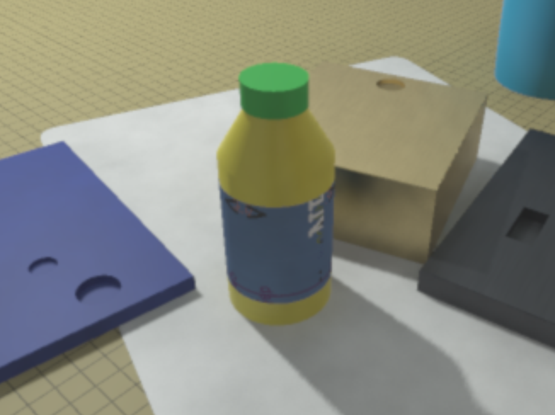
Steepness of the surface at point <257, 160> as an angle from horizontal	60 degrees
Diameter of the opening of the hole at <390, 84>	2 cm
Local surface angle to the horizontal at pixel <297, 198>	90 degrees
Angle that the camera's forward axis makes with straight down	54 degrees
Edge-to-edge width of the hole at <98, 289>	2 cm
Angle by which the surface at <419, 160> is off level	0 degrees
